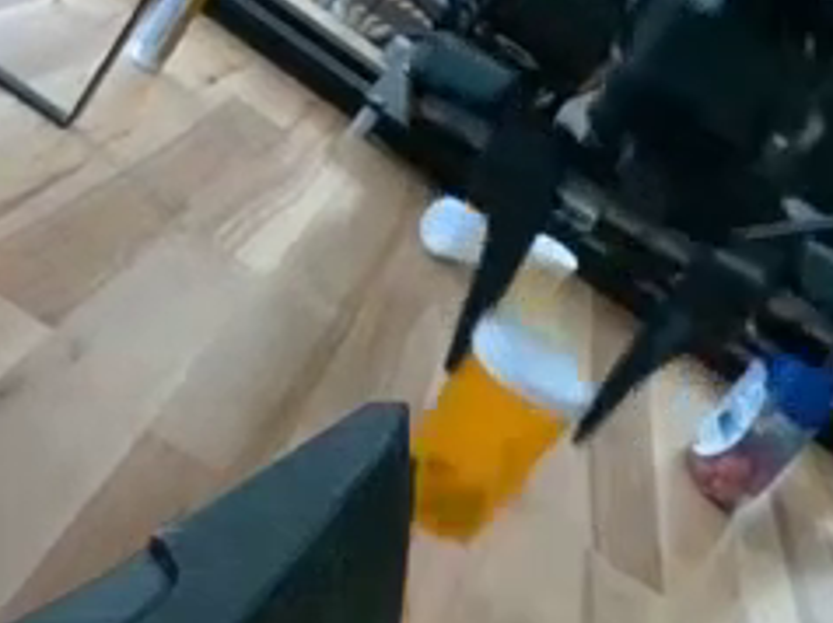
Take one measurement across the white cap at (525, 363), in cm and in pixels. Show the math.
Physical size ≈ 4.3 cm
Opposite edges: (476, 336), (589, 400)
Apparent size = sqrt((589 - 476)^2 + (400 - 336)^2) = 130 px
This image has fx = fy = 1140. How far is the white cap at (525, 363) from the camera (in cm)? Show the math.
Distance = focal length * physical size / apparent size = 1140 * 4.3 / 130 = 37.7 cm
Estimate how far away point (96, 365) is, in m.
0.38
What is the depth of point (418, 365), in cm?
53.3
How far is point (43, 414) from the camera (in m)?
0.35
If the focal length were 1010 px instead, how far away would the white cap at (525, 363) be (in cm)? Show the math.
Distance = focal length * physical size / apparent size = 1010 * 4.3 / 130 = 33.4 cm
